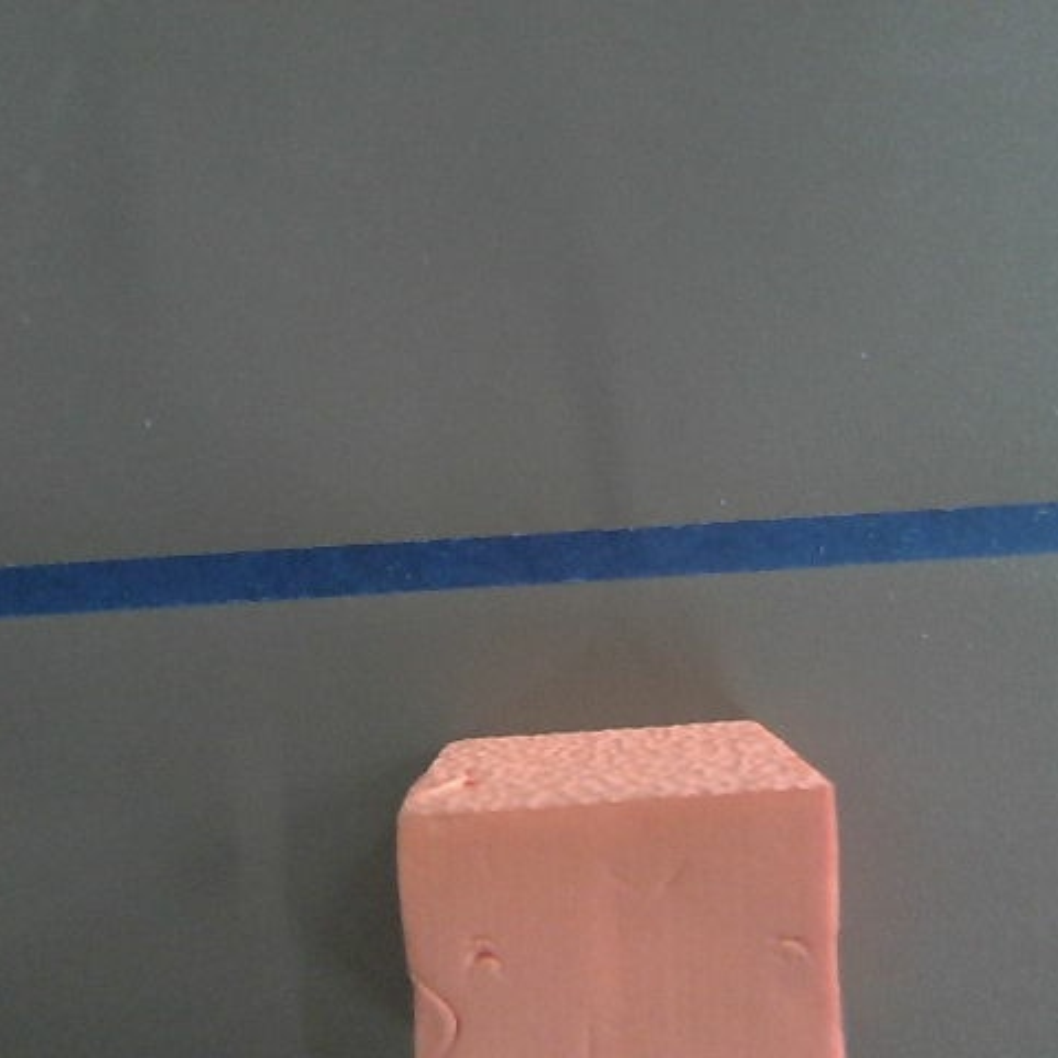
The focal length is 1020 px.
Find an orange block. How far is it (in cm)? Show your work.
Location: (622, 893)
Edge pixels: (400, 901), (838, 887)
Apparent size = √((838 - 400)² + (901 - 887)²) = 438 px
Real size ≈ 5.8 cm
Depth = focal length × real size / apparent size = 1020 × 5.8 / 438 = 13.5 cm
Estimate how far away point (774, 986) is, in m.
0.136
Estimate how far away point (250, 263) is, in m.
0.198
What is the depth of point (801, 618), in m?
0.195
